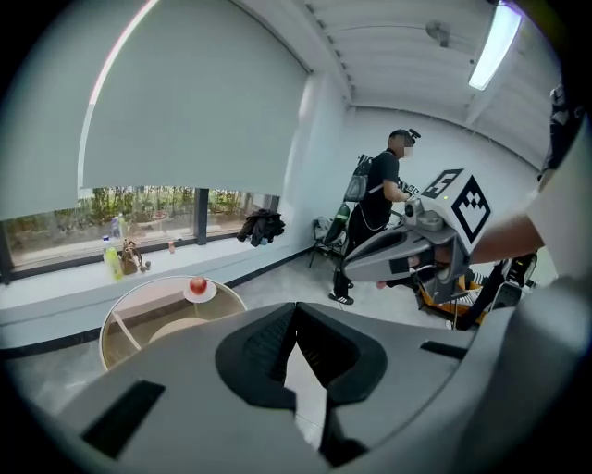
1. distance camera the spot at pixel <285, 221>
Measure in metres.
Estimated at 1.907 metres.
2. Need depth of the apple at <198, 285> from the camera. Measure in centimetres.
About 56.2 centimetres from the camera.
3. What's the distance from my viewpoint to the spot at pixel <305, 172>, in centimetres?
173.1 centimetres or so.
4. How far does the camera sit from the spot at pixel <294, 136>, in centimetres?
Approximately 162.7 centimetres.
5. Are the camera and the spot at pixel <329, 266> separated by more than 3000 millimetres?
nope
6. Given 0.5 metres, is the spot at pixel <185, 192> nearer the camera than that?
nope
